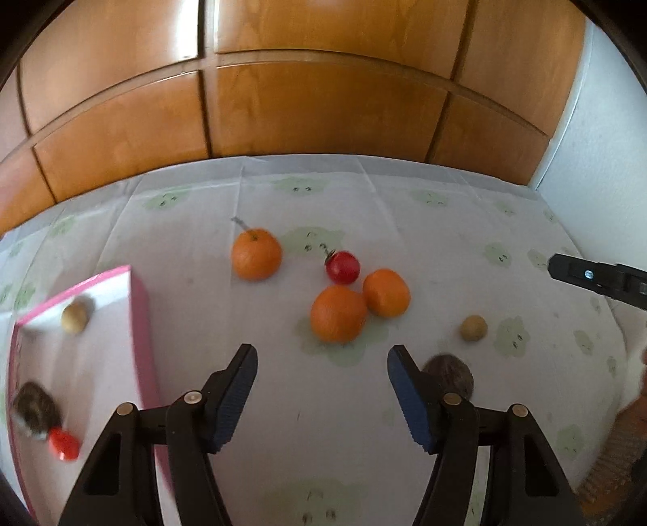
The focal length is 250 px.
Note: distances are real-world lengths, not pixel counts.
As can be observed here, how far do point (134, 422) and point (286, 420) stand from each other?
104mm

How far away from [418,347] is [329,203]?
0.177 meters

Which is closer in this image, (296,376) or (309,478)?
(309,478)

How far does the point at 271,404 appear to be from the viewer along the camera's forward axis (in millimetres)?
143

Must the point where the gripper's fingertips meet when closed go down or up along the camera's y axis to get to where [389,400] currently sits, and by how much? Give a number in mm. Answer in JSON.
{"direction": "down", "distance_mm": 47}

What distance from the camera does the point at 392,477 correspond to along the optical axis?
119mm

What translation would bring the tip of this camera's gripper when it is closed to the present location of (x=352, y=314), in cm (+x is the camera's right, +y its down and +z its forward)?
(2.0, -1.4, 2.7)

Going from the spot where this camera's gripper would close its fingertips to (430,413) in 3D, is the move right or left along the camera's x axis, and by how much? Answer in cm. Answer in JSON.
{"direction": "right", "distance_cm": 3.4}

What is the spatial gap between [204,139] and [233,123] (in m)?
0.053

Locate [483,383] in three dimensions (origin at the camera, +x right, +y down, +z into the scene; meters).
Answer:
(0.135, 0.085, 0.162)

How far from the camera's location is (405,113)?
1.047 feet

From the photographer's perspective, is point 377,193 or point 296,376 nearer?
point 296,376

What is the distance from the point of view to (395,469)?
122 millimetres

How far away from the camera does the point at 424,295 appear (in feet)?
0.685

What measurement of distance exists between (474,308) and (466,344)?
4.4cm

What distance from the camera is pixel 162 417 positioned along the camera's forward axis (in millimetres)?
61

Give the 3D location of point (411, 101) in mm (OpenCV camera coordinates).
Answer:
(144, -289, 302)

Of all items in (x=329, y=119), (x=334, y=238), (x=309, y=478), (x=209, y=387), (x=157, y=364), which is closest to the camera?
(x=209, y=387)

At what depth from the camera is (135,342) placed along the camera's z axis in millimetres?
124

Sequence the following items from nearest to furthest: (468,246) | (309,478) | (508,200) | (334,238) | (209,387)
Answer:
(209,387), (309,478), (334,238), (468,246), (508,200)

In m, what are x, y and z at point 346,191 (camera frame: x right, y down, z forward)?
(0.030, -0.109, 0.285)

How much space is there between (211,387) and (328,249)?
17.3 centimetres

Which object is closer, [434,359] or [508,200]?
[434,359]

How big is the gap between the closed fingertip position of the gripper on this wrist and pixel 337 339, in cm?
3.1

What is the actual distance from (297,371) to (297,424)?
0.119 feet

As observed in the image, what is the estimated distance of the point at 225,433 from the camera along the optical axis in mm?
61

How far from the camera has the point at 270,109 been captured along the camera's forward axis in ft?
0.952
